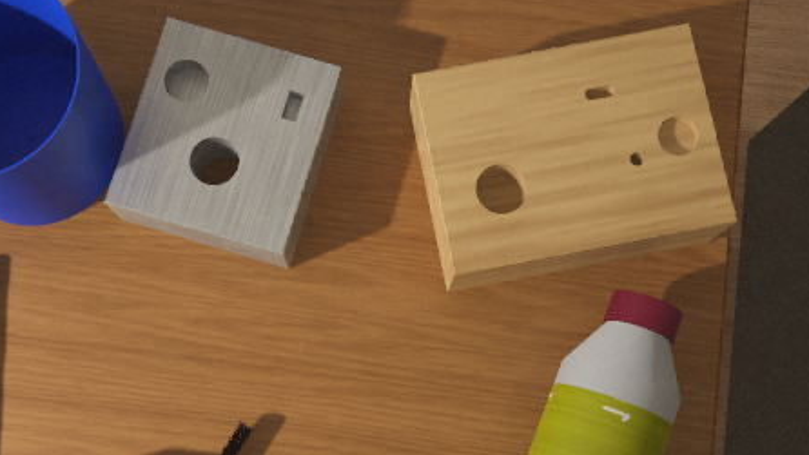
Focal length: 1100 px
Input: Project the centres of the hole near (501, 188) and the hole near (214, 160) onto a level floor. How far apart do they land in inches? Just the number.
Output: 4.7
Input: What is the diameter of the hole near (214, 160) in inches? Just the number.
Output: 0.8
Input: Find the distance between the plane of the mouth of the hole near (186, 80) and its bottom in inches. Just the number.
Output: 0.4
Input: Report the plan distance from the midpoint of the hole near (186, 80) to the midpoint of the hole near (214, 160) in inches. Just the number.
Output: 1.5
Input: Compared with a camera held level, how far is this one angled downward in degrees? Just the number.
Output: 77
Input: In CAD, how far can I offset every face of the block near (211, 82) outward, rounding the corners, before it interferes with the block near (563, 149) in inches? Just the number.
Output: 1.2
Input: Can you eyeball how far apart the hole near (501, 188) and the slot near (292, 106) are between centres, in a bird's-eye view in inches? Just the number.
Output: 3.7
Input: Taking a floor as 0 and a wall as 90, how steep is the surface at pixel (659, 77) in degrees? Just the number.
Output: 0
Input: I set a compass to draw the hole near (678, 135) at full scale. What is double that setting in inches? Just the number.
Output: 0.7
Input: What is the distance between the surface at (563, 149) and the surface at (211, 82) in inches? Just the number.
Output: 5.9
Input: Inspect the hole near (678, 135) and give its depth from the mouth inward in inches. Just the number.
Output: 0.2
